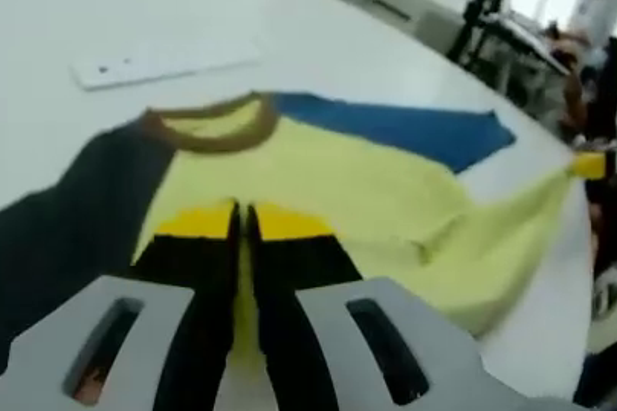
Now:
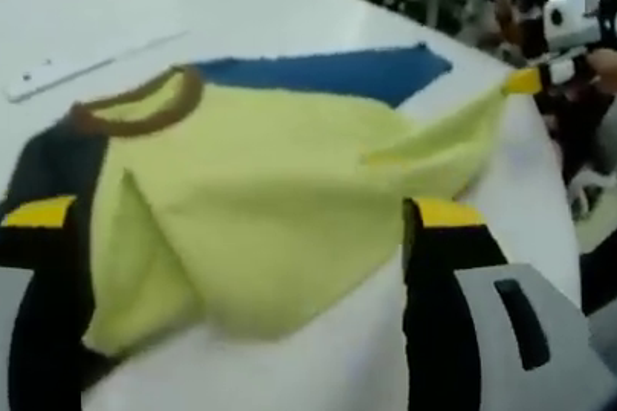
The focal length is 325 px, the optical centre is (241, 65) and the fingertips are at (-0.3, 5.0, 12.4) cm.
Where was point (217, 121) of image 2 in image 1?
[288, 157]
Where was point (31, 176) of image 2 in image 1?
[87, 173]
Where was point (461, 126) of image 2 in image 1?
[525, 206]
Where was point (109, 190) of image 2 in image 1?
[165, 206]
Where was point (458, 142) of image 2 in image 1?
[521, 224]
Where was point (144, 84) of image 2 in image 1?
[220, 103]
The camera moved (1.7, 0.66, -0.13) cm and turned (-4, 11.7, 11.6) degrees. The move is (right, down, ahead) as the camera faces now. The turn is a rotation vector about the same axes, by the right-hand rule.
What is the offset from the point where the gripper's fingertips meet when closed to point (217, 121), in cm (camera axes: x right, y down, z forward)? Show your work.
Same point in image 1: (288, 157)
Lens distortion: too large to triangulate
Estimated depth ≈ 27.6 cm
Right of the camera = (x − centre x) × depth ÷ focal length = (217 − 241) × 27.6 ÷ 325 = -2.0 cm
Down from the camera = (y − centre y) × depth ÷ focal length = (121 − 65) × 27.6 ÷ 325 = 4.8 cm
Offset = (right, down, depth) − fingertips = (-2.0, 4.8, 27.6) − (-0.3, 5.0, 12.4) = (-1.7, -0.2, 15.2) cm
Between the fingers? no
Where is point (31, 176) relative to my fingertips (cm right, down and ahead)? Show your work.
Same point in image 1: (87, 173)
Lens distortion: too large to triangulate
Estimated depth ≈ 17.5 cm
Right of the camera ≈ -14.1 cm
Down from the camera ≈ 7.4 cm
Offset = (right, down, depth) − fingertips = (-14.1, 7.4, 17.5) − (-0.3, 5.0, 12.4) = (-13.8, 2.4, 5.1) cm
Between the fingers? no
